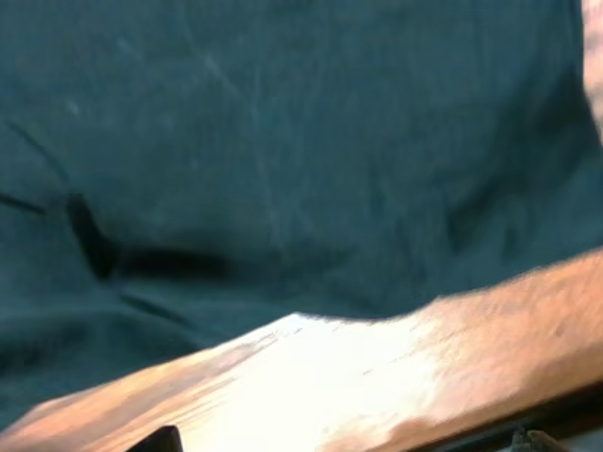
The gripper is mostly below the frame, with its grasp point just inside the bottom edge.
how much do we shift the wrist sideways to center the fingers on the black garment at (179, 168)
Use centimetres. Reply in plain English. Answer: I'd say 7 cm to the left.
How much approach distance remains between the fingertips and the black garment at (179, 168) in centimetres? Reply in plain English. Answer: 11 cm in the pointing direction.
Based on the wrist camera, what up or down move of the end effector aligns it with the black garment at (179, 168) in centimetres? Reply in plain English. Answer: Nudge it 3 cm up.
